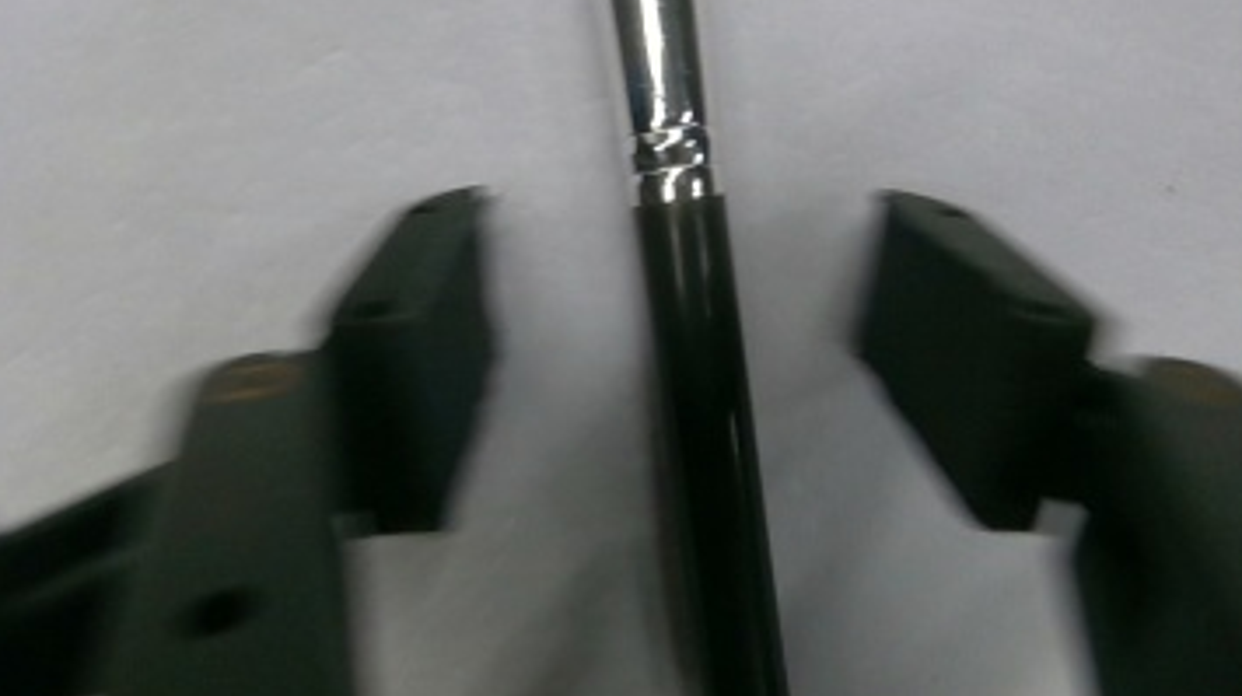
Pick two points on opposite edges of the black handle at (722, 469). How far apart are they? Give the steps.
True size ≈ 1.1 cm
Opposite edges: (671, 476), (755, 465)
Size in pixels = √((755 − 671)² + (476 − 465)²) = 85 px
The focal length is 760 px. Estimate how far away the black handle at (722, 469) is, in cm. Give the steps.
Distance = focal length × true size / size in pixels = 760 × 1.1 / 85 = 9.8 cm
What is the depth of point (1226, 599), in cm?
4.8
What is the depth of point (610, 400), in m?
0.105
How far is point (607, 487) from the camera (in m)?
0.106
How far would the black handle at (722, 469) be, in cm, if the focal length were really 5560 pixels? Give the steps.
Distance = focal length × true size / size in pixels = 5560 × 1.1 / 85 = 72.0 cm
